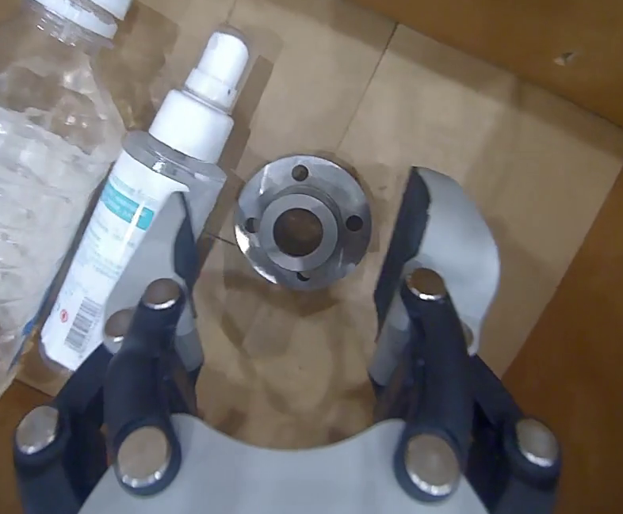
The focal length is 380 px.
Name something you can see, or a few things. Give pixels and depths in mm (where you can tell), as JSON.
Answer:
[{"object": "round metal flange", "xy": [304, 228], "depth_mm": 152}, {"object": "white spray bottle", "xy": [153, 207]}]

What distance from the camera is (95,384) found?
0.254 feet

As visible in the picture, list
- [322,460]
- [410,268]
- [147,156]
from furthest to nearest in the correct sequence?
1. [147,156]
2. [410,268]
3. [322,460]

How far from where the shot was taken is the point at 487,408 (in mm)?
76

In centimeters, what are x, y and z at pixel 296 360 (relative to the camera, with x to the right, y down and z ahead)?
(-0.8, 4.7, 17.8)

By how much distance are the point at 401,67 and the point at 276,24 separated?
0.168 feet

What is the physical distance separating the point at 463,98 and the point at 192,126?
10.3cm

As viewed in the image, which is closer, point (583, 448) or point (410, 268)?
point (410, 268)

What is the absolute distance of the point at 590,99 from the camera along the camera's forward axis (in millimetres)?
129

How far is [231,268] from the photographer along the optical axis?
0.545ft

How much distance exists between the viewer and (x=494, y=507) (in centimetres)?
6.3

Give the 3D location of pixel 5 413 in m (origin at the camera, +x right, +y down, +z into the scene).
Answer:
(-0.136, 0.070, 0.169)

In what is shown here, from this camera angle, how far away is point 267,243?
5.91 inches

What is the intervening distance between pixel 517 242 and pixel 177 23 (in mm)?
163

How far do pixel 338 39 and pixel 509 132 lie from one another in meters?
0.077

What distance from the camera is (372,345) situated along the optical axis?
175mm

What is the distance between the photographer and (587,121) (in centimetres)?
14.3

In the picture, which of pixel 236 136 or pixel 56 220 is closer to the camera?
pixel 56 220
